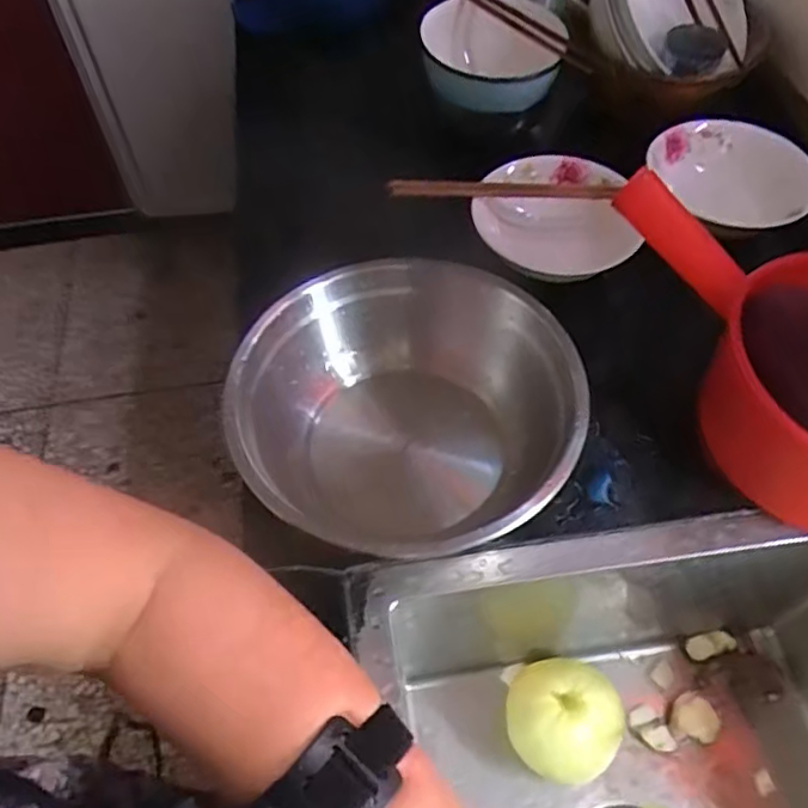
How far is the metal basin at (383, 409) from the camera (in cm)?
48.8
